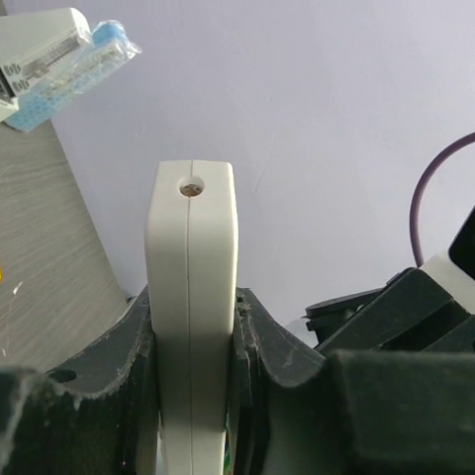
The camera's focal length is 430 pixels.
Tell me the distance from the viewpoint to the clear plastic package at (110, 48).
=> 0.592m
